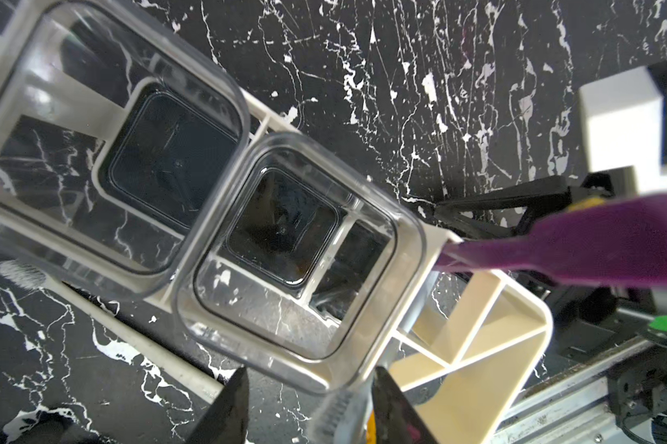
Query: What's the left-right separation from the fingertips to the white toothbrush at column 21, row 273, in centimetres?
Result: 17.4 cm to the left
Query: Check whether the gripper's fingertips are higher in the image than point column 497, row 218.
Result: No
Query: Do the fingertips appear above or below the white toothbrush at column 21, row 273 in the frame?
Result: Below
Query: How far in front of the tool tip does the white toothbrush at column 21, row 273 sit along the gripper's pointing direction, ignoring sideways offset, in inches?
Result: Around 2.8 in
